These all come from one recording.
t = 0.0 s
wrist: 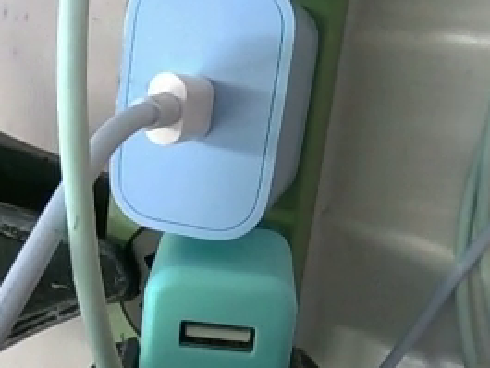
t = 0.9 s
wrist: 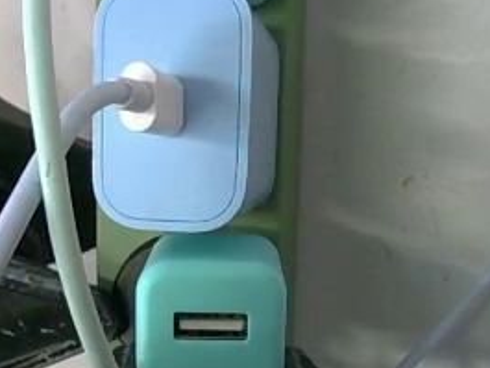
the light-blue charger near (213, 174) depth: 12.9 centimeters
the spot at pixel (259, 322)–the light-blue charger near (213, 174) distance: 2.7 centimeters
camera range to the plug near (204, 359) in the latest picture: 12.6 centimeters
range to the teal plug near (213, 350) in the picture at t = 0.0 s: 12.6 centimeters
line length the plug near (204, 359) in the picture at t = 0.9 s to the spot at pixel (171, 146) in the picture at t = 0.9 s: 3.8 centimeters
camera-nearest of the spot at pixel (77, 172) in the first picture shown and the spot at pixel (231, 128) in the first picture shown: the spot at pixel (77, 172) in the first picture shown
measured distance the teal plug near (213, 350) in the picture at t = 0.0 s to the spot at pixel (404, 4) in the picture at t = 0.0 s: 9.4 centimeters
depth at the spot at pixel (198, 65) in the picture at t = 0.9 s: 12.9 centimeters
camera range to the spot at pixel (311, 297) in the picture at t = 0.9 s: 20.1 centimeters
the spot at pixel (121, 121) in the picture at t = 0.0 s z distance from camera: 11.5 centimeters
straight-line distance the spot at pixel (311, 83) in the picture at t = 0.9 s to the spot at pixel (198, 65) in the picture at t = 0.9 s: 7.4 centimeters
